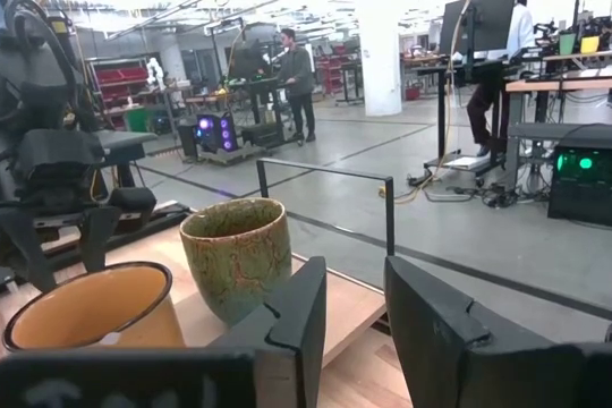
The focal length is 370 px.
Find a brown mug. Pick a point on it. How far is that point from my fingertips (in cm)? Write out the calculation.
Where the fingertips would meet: pixel (355, 268), depth ≈ 10.9 cm
Brown mug: pixel (108, 309), depth ≈ 32.6 cm
Forward = object depth - fingertip depth = 32.6 - 10.9 = 21.7 cm
Right of the fingertips ≈ -19.9 cm
Down from the fingertips ≈ 7.4 cm
Straight-line distance = sqrt(forward^2 + right^2 + down^2) = sqrt(21.7^2 + (-19.9)^2 + 7.4^2) = 30.4 cm
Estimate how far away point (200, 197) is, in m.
3.508
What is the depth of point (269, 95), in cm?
489.3
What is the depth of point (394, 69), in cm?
522.3
